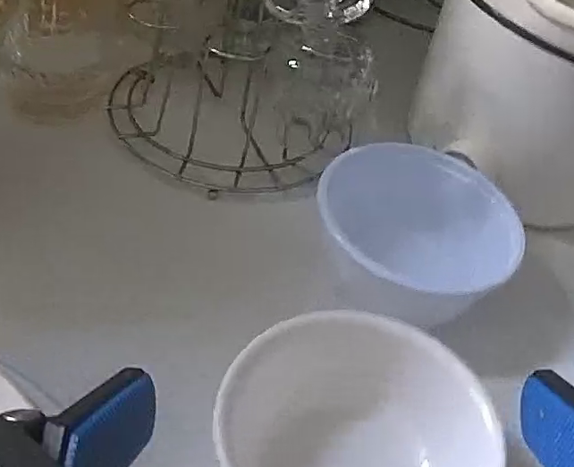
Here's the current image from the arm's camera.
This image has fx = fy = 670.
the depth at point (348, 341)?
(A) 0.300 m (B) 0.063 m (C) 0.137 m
A
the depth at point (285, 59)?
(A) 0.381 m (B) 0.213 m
A
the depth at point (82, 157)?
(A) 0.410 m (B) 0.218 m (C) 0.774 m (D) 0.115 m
A
